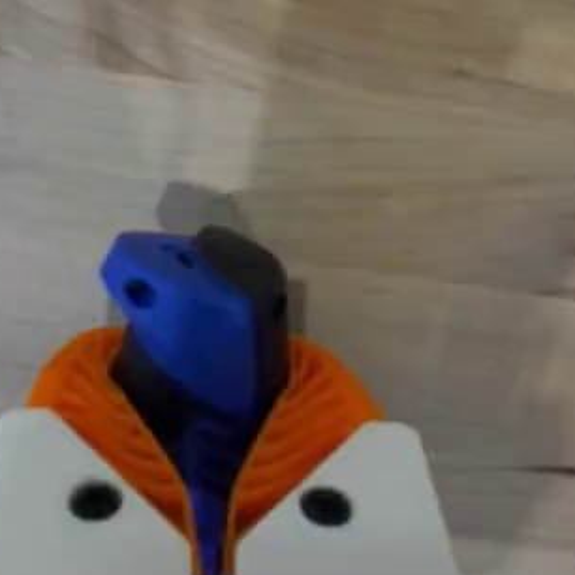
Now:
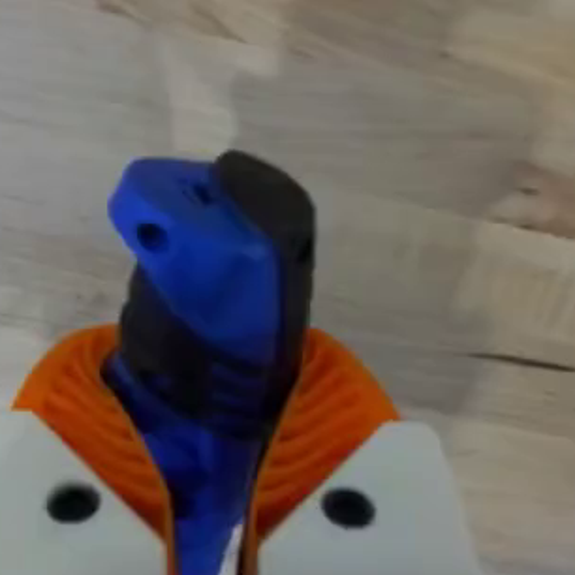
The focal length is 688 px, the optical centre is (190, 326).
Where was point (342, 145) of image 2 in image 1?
[324, 208]
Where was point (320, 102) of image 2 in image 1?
[287, 152]
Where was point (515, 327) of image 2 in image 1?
out of view
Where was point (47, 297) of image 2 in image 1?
out of view
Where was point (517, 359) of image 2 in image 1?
out of view
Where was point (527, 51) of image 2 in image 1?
out of view
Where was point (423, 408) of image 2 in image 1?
[464, 538]
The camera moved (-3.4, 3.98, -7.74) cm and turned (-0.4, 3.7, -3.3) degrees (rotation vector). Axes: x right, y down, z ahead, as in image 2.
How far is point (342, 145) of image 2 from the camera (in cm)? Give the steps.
Match in image 1: (324, 208)
Lens distortion: small
Corrected for the turn = (324, 208) rotated by (0.4, -3.7, 3.3) degrees = (285, 211)
Disparity in y = 211 − 145 = 66 px
Pixels from centre = 211 − 326 = -115 px
Depth = (focal length × move down − pixels from centre × move ahead) ÷ disparity = (688 × 3.98 − (-115) × (-7.74)) ÷ 66 = (2738.24 − 890.1) ÷ 66 = 1848.14 ÷ 66 = 28.0 cm
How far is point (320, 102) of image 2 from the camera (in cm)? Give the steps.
Match in image 1: (287, 152)
Lens distortion: small
Corrected for the turn = (287, 152) rotated by (0.4, -3.7, 3.3) degrees = (252, 153)
Disparity in x = 252 − 320 = -68 px
Pixels from centre = 252 − 190 = 62 px
Depth = (focal length × move right − pixels from centre × move ahead) ÷ disparity = (688 × (-3.4) − 62 × (-7.74)) ÷ (-68) = (-2339.2 − (-479.88)) ÷ (-68) = -1859.32 ÷ (-68) = 27.3 cm
